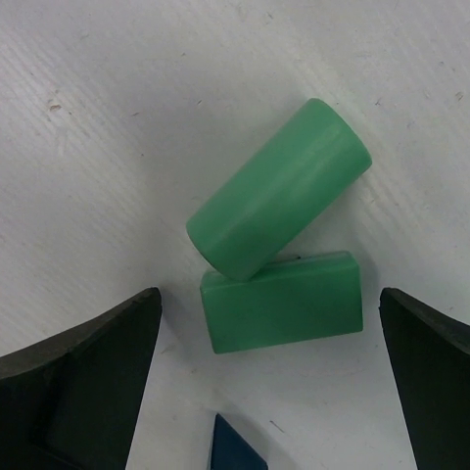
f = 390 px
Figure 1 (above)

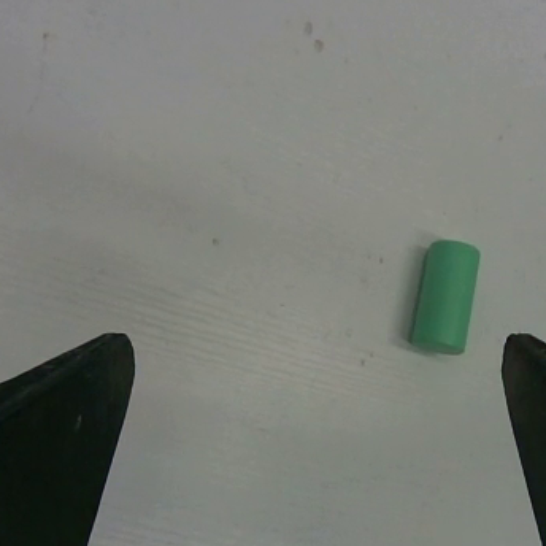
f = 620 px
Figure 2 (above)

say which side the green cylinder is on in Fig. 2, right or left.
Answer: Right.
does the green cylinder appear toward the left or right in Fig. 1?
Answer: Right.
